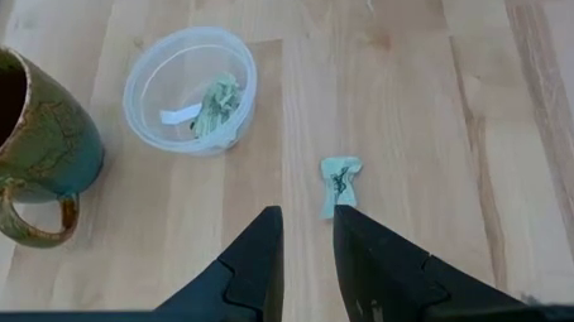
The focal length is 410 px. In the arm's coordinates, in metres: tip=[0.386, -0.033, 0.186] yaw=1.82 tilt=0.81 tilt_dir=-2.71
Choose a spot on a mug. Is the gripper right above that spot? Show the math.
Mug: at (19, 157)
Where the gripper would land: (335, 293)
Gap right in the picture ≈ -0.192 m
Gap up in the picture ≈ 0.077 m
Picture right, in the arm's axes = (cos(yaw), sin(yaw)) = (cos(1.82), sin(1.82)) = (-0.247, 0.969)
Picture up, in the arm's axes = (-sin(yaw), cos(yaw)) = (-0.969, -0.247)
Move = gap right · picture right + gap up · picture up = -0.192 · (-0.247, 0.969) + 0.077 · (-0.969, -0.247) = (-0.027, -0.205) m
Target = tip + move = (0.386, -0.033) + (-0.027, -0.205) = (0.359, -0.238) m
Distance to move = √((-0.027)² + (-0.205)²) = 0.207 m
Lined up (within 0.02 m)? 0.207 ≥ 0.02, so no
